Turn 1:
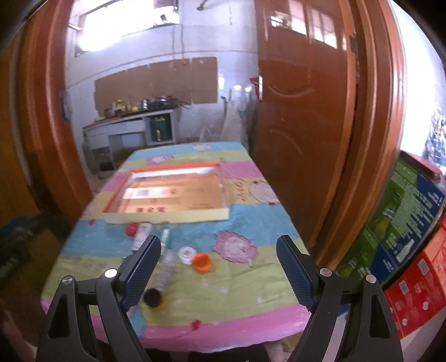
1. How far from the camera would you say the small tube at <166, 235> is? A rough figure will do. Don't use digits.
thirty-two centimetres
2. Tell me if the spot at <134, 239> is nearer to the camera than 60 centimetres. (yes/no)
yes
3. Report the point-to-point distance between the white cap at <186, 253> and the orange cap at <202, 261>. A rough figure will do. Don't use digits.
three centimetres
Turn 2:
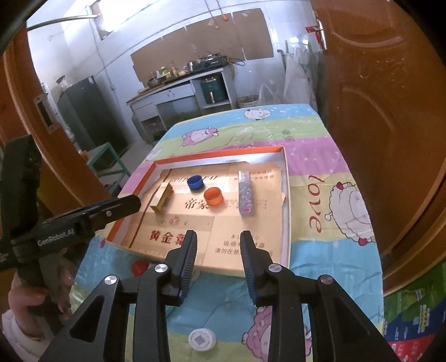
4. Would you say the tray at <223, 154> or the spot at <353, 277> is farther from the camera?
the tray at <223, 154>
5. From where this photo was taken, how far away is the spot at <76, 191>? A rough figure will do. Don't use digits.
twenty-nine centimetres
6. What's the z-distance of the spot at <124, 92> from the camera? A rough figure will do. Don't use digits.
two hundred five centimetres
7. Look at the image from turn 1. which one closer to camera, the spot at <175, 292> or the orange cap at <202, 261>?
the spot at <175, 292>
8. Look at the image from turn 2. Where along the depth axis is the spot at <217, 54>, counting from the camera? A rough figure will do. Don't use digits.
one hundred twenty-seven centimetres
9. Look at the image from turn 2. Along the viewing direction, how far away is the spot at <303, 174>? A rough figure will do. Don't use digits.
twenty-eight centimetres
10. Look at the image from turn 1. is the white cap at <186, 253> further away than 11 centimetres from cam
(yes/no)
yes
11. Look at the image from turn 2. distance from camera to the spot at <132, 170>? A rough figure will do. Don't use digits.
one hundred ninety-six centimetres
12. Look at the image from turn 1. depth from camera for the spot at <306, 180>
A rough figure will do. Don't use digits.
sixty-nine centimetres
